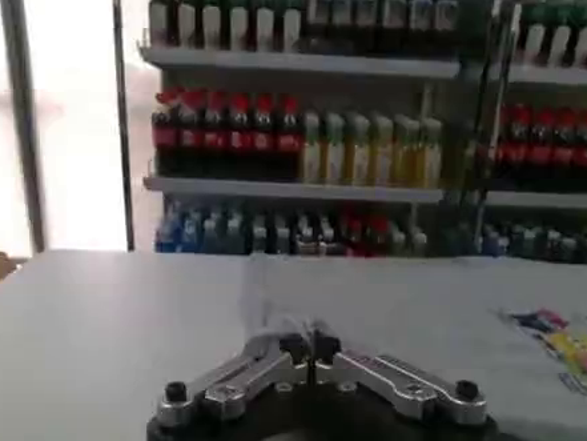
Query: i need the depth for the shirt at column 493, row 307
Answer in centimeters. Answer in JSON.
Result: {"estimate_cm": 46.9}
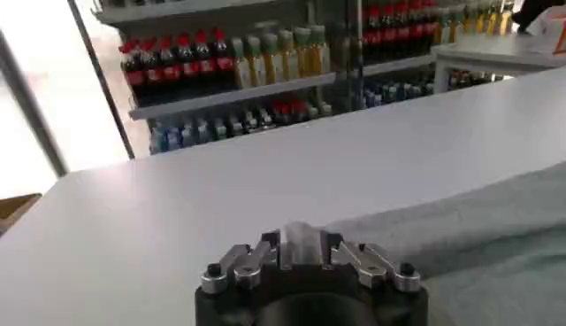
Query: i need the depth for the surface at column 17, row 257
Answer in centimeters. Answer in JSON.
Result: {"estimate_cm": 30.8}
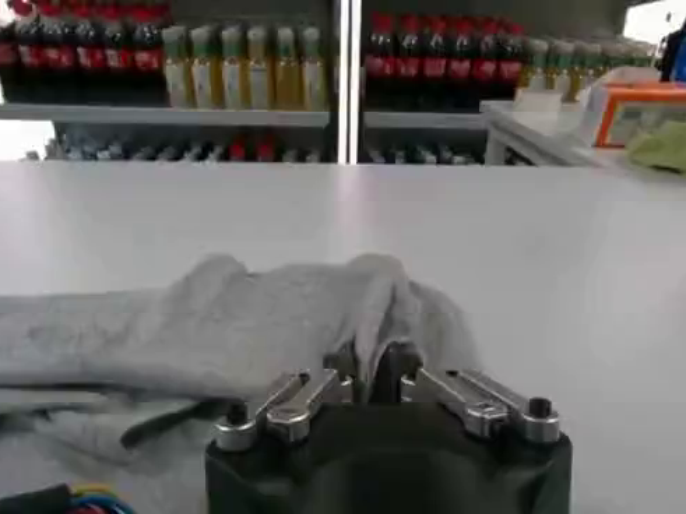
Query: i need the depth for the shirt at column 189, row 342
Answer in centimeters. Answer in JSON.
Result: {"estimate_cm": 25.5}
